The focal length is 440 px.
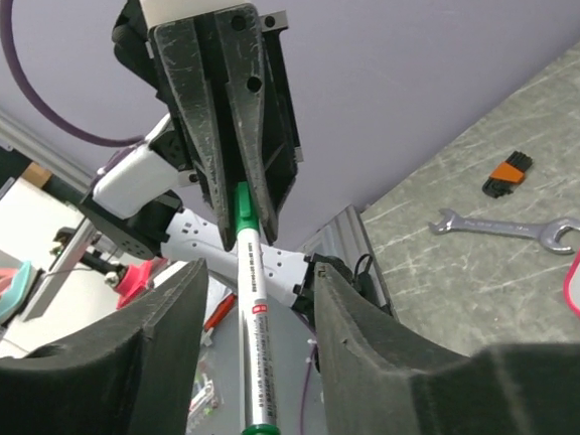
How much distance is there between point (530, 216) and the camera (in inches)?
22.63

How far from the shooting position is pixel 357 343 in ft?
0.261

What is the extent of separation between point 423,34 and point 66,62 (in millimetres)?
576

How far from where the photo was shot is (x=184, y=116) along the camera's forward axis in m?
0.218

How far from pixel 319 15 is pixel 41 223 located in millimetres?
3363

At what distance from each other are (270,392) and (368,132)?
0.727 meters

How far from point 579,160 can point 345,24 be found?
39.0cm

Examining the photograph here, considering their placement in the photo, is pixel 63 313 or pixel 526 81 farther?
pixel 63 313

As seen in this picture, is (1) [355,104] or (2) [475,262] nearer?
(2) [475,262]

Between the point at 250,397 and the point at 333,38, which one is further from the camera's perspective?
the point at 333,38

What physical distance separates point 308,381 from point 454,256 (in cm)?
29.1

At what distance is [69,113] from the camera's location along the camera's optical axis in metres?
0.724

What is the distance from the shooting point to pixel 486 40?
72.5 cm

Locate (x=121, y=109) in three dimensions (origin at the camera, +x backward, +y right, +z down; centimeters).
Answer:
(-72.7, -28.6, -18.3)

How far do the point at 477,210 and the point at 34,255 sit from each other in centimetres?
329.9

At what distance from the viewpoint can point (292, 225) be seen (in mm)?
913

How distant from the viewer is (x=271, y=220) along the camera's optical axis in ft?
0.649

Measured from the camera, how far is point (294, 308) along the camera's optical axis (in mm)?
595

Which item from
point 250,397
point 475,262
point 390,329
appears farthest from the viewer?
point 475,262

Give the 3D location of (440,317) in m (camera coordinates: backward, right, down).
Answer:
(-0.585, 0.199, 0.133)

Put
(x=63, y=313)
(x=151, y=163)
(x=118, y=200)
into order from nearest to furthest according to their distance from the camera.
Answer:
(x=151, y=163), (x=118, y=200), (x=63, y=313)

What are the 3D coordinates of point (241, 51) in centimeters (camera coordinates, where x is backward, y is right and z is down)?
(-21.9, -2.5, -8.4)

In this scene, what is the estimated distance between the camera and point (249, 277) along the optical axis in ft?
0.526
